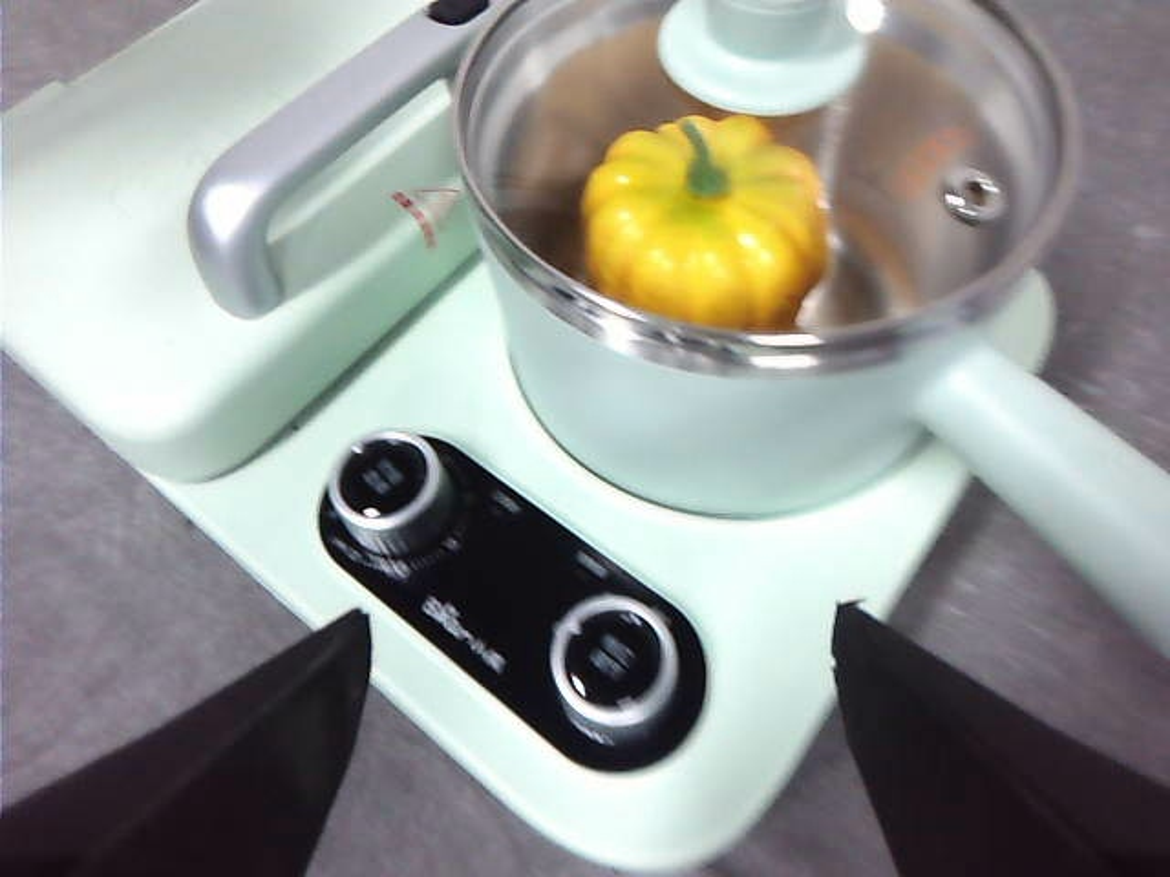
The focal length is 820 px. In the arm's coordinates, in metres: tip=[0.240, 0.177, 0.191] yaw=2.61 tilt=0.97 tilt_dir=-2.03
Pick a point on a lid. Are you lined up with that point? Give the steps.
Lid: pixel (768, 55)
Spot straight below the gripper: (641, 791)
Error right in the image ≈ 0.037 m
Error up in the image ≈ 0.138 m
Image right, in the arm's axes = (cos(yaw), sin(yaw)) = (cos(2.61), sin(2.61)) = (-0.862, 0.507)
Image up, in the arm's axes = (-sin(yaw), cos(yaw)) = (-0.507, -0.862)
Move = error right × image right + error up × image up = 0.037 × (-0.862, 0.507) + 0.138 × (-0.507, -0.862) = (-0.102, -0.100) m
Target = tip + move = (0.240, 0.177) + (-0.102, -0.100) = (0.138, 0.077) m
Length of the move = √((-0.102)² + (-0.100)²) = 0.143 m
Lined up (within 0.02 m)? 0.143 ≥ 0.02, so no
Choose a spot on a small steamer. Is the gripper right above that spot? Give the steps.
Small steamer: pixel (730, 412)
Spot straight below the gripper: (641, 791)
Error right in the image ≈ 0.026 m
Error up in the image ≈ 0.074 m
Image right, in the arm's axes = (cos(yaw), sin(yaw)) = (cos(2.61), sin(2.61)) = (-0.862, 0.507)
Image up, in the arm's axes = (-sin(yaw), cos(yaw)) = (-0.507, -0.862)
Move = error right × image right + error up × image up = 0.026 × (-0.862, 0.507) + 0.074 × (-0.507, -0.862) = (-0.060, -0.051) m
Target = tip + move = (0.240, 0.177) + (-0.060, -0.051) = (0.180, 0.126) m
Length of the move = √((-0.060)² + (-0.051)²) = 0.079 m
Lined up (within 0.02 m)? 0.079 ≥ 0.02, so no
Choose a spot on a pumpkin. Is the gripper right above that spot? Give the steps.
Pumpkin: pixel (704, 220)
Spot straight below the gripper: (641, 791)
Error right in the image ≈ 0.025 m
Error up in the image ≈ 0.151 m
Image right, in the arm's axes = (cos(yaw), sin(yaw)) = (cos(2.61), sin(2.61)) = (-0.862, 0.507)
Image up, in the arm's axes = (-sin(yaw), cos(yaw)) = (-0.507, -0.862)
Move = error right × image right + error up × image up = 0.025 × (-0.862, 0.507) + 0.151 × (-0.507, -0.862) = (-0.098, -0.117) m
Target = tip + move = (0.240, 0.177) + (-0.098, -0.117) = (0.142, 0.060) m
Length of the move = √((-0.098)² + (-0.117)²) = 0.153 m
Lined up (within 0.02 m)? 0.153 ≥ 0.02, so no
